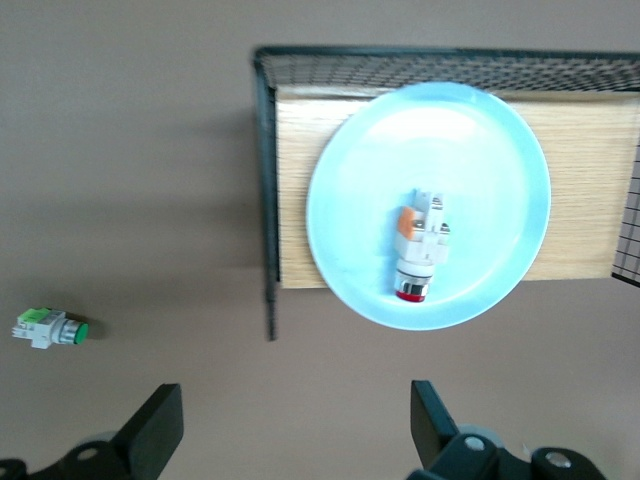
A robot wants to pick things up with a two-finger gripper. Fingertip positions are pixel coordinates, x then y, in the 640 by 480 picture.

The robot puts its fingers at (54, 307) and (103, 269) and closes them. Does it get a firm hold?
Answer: No

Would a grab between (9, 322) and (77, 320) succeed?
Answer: No

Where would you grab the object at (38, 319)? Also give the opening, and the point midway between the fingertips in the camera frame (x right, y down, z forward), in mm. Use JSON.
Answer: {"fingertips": [[60, 297], [63, 350]], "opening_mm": 68, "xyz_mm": [-309, 95, 453]}

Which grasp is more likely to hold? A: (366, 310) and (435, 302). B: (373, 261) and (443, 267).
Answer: B

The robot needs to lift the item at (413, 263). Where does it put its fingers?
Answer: [[376, 225], [452, 229]]

